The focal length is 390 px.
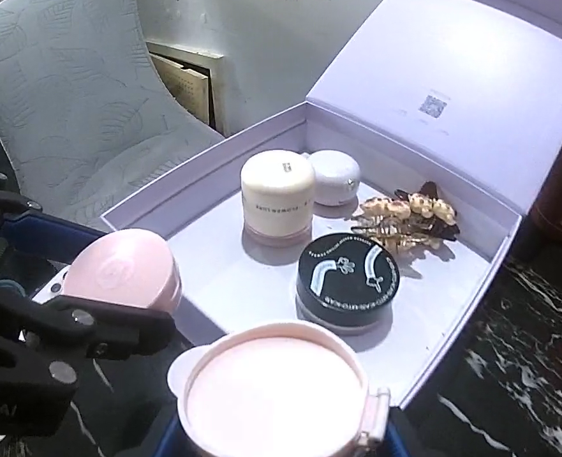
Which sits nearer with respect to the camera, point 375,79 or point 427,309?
point 427,309

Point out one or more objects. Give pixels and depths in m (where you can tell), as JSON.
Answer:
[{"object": "pink flip-lid jar", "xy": [274, 418], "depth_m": 0.104}, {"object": "open lavender box", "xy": [470, 300]}, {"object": "pink round lid", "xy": [131, 271], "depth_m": 0.147}, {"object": "cream jar", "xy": [277, 198], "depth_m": 0.266}, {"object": "black jar", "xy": [347, 277], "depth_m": 0.246}, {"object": "black marble desk", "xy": [507, 443], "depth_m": 0.198}]

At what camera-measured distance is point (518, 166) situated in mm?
274

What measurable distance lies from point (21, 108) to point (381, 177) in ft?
2.29

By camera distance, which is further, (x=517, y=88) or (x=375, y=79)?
(x=375, y=79)

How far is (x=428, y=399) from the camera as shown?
0.22m

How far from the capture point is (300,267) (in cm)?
25.0

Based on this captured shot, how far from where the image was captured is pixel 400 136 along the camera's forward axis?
32.0cm

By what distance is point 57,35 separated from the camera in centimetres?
66.2

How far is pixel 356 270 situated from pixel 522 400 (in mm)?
154

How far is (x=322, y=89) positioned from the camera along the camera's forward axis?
364 mm

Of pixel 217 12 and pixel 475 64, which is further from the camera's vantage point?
pixel 217 12

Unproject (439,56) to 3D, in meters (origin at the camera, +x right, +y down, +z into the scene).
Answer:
(0.145, -0.168, 0.323)

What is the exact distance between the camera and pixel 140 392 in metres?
0.22

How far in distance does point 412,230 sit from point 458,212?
0.06 metres

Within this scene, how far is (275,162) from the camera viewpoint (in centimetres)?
28.3

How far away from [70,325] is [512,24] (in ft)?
1.40

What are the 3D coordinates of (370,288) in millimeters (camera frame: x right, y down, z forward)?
(56, 37, 240)
